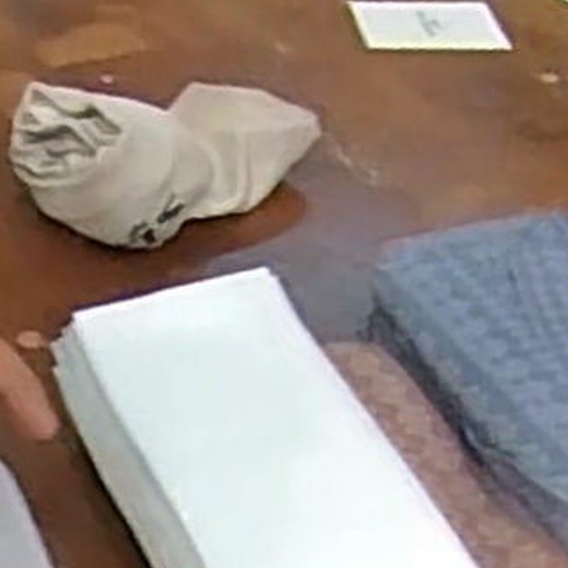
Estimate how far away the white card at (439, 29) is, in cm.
83.3
